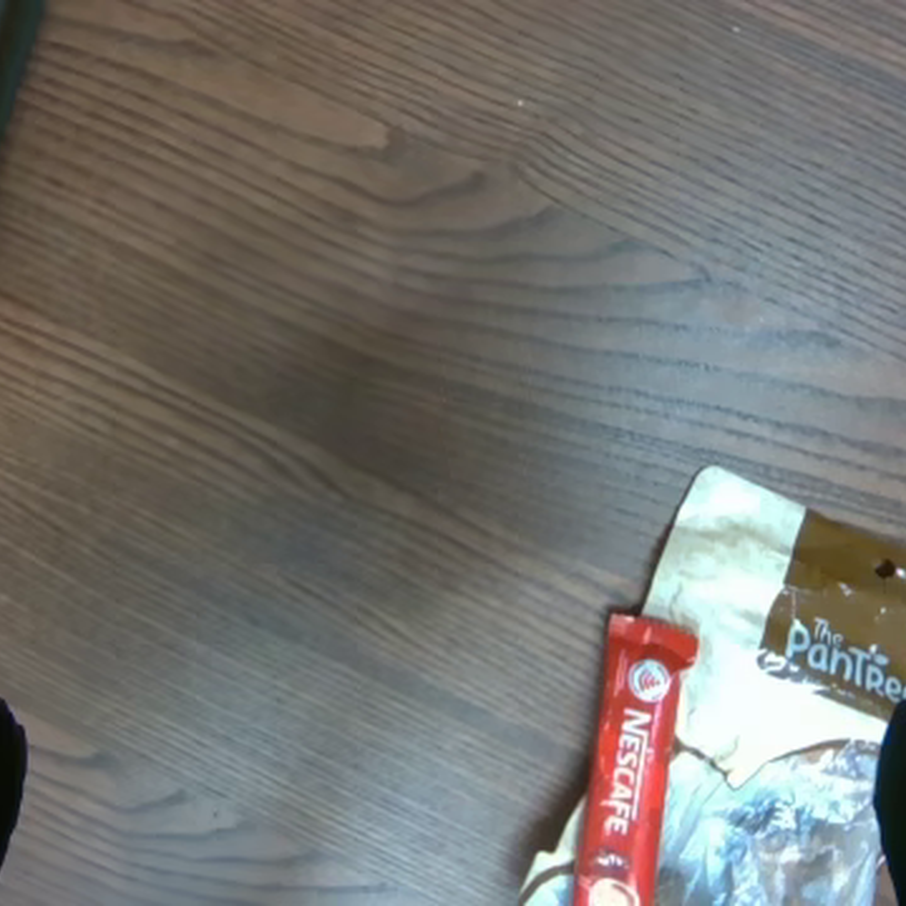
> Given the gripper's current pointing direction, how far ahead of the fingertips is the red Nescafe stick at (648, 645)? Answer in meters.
0.175
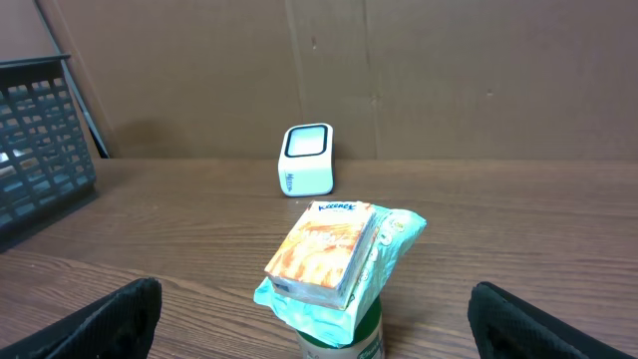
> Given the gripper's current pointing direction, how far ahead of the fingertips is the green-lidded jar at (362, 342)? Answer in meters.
0.077
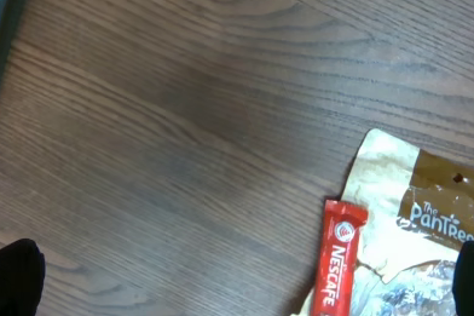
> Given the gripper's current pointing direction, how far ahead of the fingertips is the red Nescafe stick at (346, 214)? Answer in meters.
0.174
